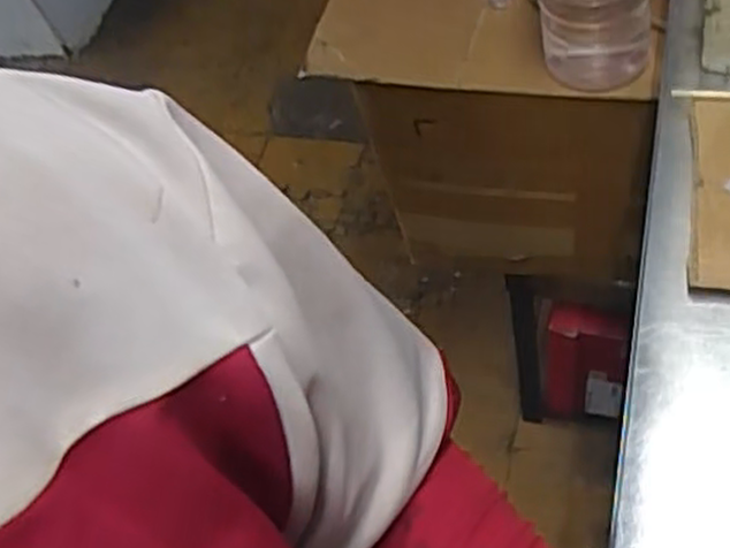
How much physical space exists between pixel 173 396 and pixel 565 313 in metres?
0.888

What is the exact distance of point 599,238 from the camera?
2.925ft

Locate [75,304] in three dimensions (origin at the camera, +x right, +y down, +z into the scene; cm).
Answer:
(-6.2, 0.7, 20.6)

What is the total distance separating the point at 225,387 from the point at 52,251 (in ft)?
0.181

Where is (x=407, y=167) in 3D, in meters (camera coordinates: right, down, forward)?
(0.046, -0.107, 0.884)

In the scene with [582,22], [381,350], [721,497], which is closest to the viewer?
[381,350]

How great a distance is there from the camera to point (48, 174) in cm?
20.7

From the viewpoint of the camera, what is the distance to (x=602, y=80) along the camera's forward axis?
732 millimetres

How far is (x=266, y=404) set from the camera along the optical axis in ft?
0.822

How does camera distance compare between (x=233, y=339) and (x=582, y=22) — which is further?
(x=582, y=22)

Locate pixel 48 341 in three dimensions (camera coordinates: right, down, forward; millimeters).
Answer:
(-66, 15, 202)

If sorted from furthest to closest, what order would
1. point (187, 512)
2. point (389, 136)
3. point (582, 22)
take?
point (389, 136)
point (582, 22)
point (187, 512)

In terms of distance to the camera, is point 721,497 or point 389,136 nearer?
point 721,497

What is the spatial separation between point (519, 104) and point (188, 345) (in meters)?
0.582

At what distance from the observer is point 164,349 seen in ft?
0.716

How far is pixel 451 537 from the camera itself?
1.206ft

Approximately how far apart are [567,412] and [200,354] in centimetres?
112.5

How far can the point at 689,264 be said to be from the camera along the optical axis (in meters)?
0.489

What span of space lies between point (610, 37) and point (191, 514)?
1.893 ft

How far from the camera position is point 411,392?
0.361 m

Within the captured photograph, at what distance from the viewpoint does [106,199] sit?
21.4 centimetres

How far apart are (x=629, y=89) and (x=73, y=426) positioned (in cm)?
62.9
